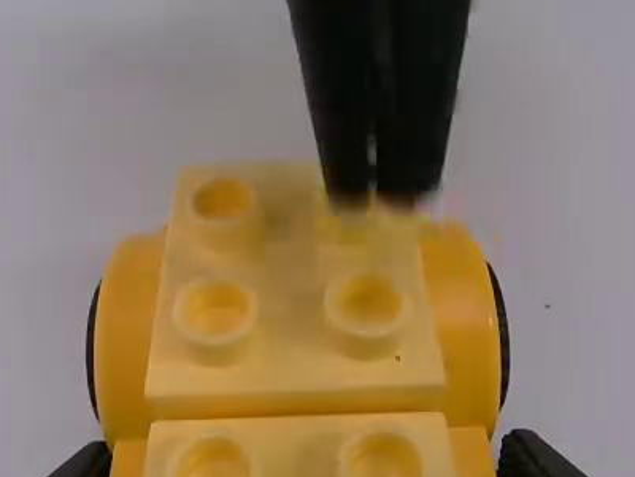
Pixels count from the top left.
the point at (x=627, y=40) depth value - 0.173m
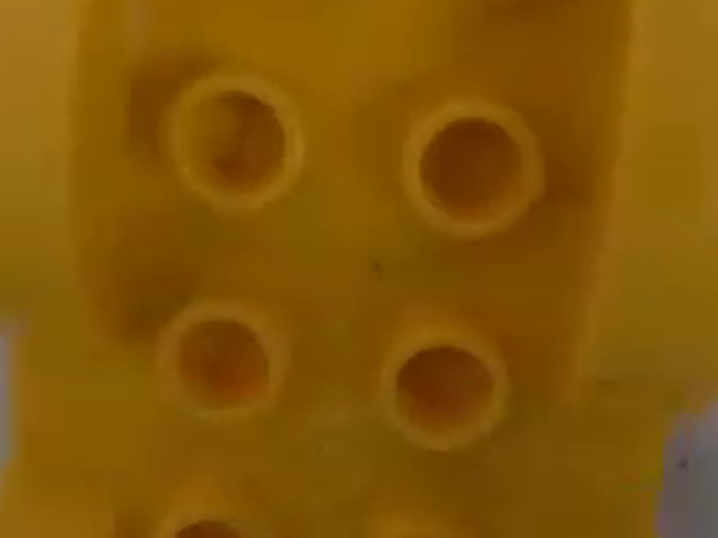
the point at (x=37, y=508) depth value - 0.085m
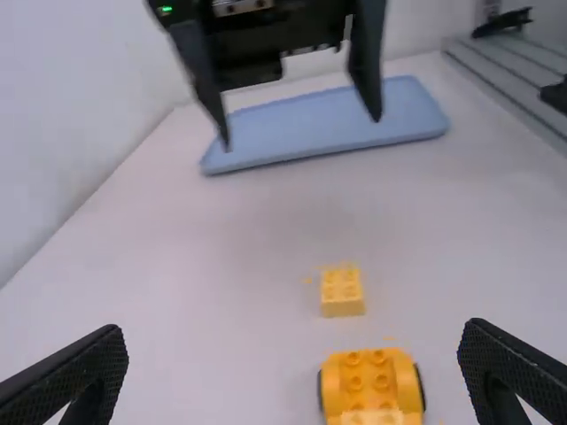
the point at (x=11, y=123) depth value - 0.484m
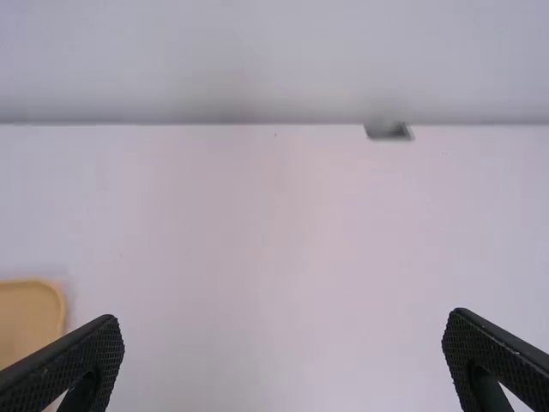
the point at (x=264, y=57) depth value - 0.385m
